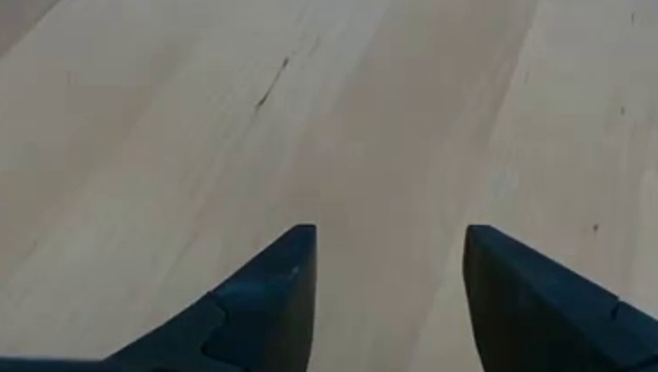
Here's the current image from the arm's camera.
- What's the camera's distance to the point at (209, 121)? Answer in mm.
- about 160 mm
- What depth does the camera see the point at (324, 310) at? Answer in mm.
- about 139 mm
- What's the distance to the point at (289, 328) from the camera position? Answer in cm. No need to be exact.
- about 8 cm
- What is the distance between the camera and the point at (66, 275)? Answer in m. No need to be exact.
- about 0.13 m
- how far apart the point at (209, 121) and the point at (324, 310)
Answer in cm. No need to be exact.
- about 6 cm
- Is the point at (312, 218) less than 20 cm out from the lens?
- yep
